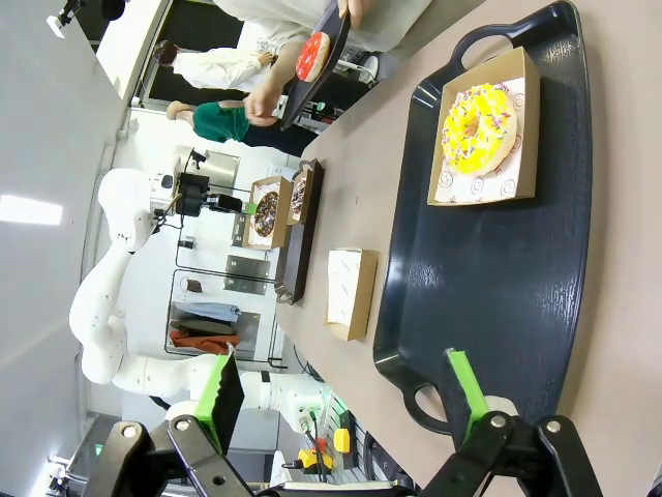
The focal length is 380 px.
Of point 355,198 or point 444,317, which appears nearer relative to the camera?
point 444,317

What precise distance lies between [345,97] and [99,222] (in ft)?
9.885

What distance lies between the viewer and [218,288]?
4.269 m

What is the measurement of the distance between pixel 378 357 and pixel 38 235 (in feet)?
10.078

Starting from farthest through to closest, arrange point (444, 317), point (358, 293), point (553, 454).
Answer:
point (358, 293), point (444, 317), point (553, 454)

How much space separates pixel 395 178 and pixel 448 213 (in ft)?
0.518

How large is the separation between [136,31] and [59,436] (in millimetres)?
4425

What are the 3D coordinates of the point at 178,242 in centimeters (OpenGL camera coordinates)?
(-181.3, 16.1, -407.1)

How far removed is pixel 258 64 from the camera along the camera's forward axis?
2167mm

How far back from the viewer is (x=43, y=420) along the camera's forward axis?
2.399 meters

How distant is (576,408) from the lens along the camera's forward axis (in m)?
0.213

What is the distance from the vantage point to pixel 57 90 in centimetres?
210.9

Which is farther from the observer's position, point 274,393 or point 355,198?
point 274,393

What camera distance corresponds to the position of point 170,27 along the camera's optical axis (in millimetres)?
3595

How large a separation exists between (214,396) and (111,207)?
2.356 ft

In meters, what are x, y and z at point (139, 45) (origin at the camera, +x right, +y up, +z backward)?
(-2.255, 2.424, -3.413)

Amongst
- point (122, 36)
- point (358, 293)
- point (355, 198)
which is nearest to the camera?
point (358, 293)

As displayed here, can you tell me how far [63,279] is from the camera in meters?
2.921

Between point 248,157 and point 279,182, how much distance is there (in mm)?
3874

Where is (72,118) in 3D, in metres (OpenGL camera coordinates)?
(-2.277, 1.196, -2.537)

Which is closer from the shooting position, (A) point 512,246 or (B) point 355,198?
(A) point 512,246

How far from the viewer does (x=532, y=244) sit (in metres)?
0.282

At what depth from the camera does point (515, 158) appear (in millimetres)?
302
